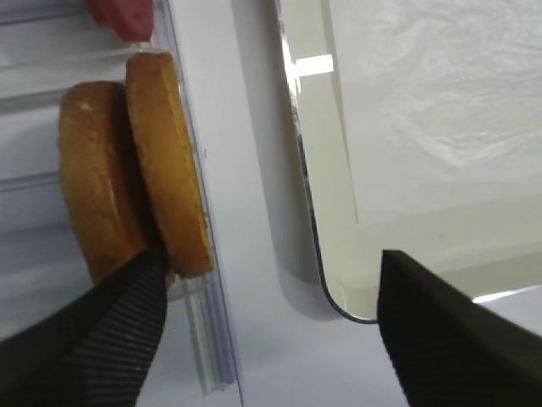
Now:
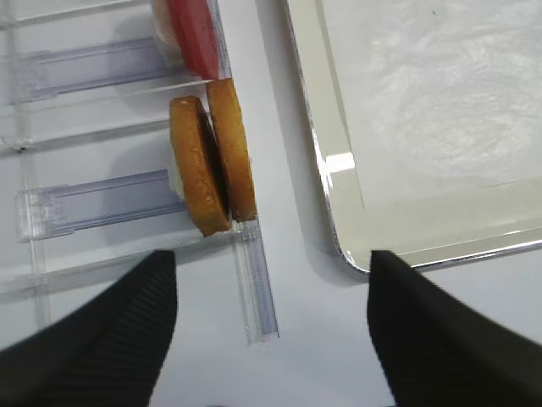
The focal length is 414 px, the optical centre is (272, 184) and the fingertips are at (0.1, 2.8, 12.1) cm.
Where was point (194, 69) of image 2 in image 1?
[108, 25]
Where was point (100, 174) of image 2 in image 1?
out of view
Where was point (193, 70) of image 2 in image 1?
[107, 26]
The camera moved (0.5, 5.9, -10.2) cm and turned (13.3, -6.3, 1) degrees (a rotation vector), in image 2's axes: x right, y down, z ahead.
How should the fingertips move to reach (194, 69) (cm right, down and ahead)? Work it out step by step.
In image 1: (108, 25)
Lens distortion: small
Without the rotation = (108, 25) rotated by (-13.3, 6.3, -1) degrees = (165, 134)
Disparity in y = 134 − 69 = 65 px
Pixels from centre = 134 − 184 = -50 px
Depth = (focal length × move down − pixels from centre × move ahead) / disparity = (414 × 5.9 − (-50) × (-10.2)) / 65 = (2442.6 − 510) / 65 = 1932.6 / 65 = 29.7 cm
Right of the camera = (x − centre x) × depth / focal length = (194 − 272) × 29.7 / 414 = -5.6 cm
Down from the camera = (y − centre y) × depth / focal length = (69 − 184) × 29.7 / 414 = -8.2 cm
From the fingertips = (right, down, depth) − fingertips = (-5.6, -8.2, 29.7) − (0.1, 2.8, 12.1) = (-5.7, -11.0, 17.6) cm
Is that point where the fingertips would close? no
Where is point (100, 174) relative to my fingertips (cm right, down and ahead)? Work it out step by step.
In image 1: out of view, so can't triangulate
Estimated depth ≈ 33.4 cm
Right of the camera ≈ -13.7 cm
Down from the camera ≈ -0.8 cm
From the fingertips = (right, down, depth) − fingertips = (-13.7, -0.8, 33.4) − (0.1, 2.8, 12.1) = (-13.8, -3.6, 21.3) cm
Is that point where the fingertips would close? no
